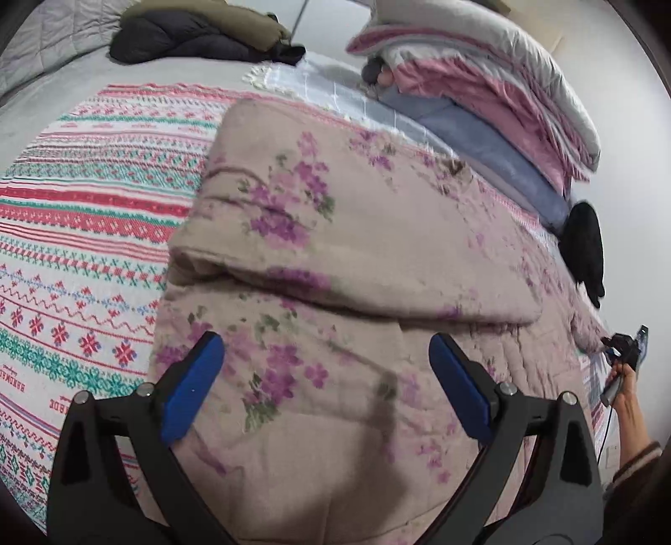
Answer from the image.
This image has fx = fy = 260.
**Depth of the point at (471,172) from the viewer? In centimeters, please. Say it as you would aloud.**
thirty-seven centimetres

**What depth would a depth sensor at the camera report for the point at (245,250)? In centimeters, please. Say it as you would aloud.**
twelve centimetres

**Let me know the depth of the point at (242,398). In centimeters, please. Say it as you would aloud.**
nine centimetres

**Quick one: depth of the point at (416,444)? In centimeters, please. Say it as you would aloud.**
ten centimetres

